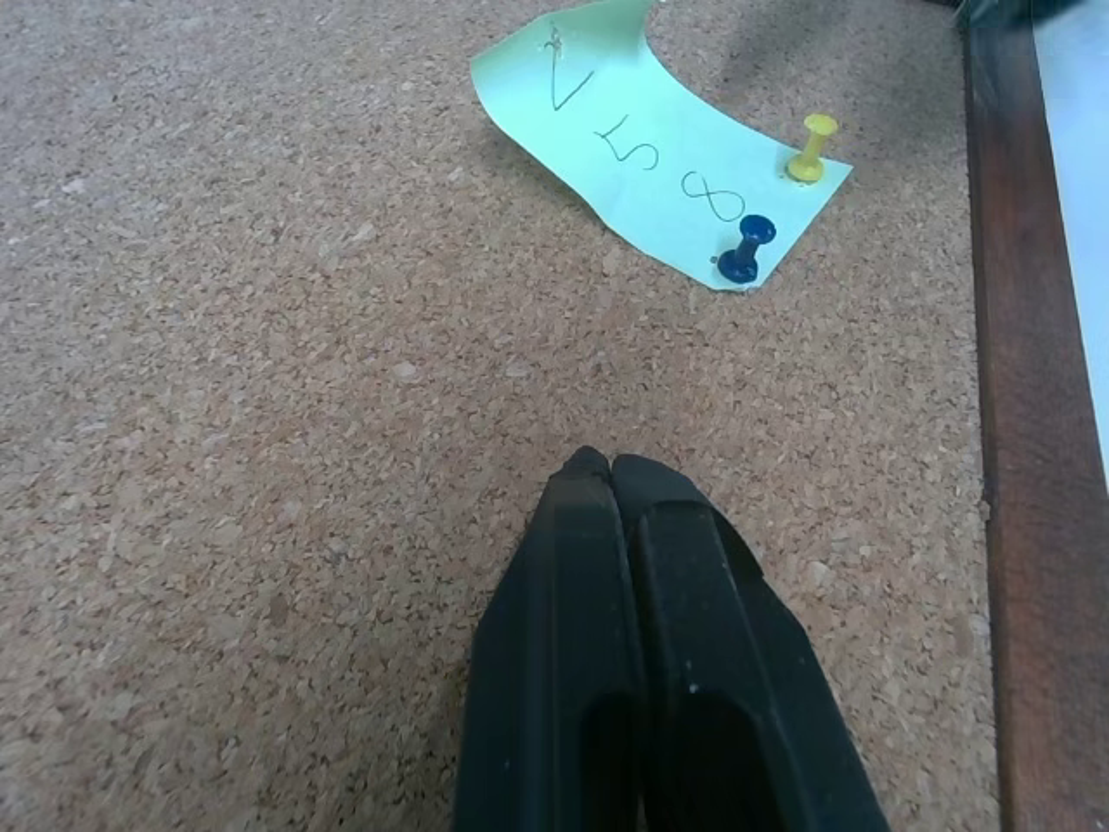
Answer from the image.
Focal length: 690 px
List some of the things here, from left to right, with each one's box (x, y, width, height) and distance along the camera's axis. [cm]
light green paper note: [471, 0, 380, 289], 15.1 cm
blue push pin: [717, 215, 59, 69], 13.3 cm
yellow push pin: [787, 114, 52, 70], 14.9 cm

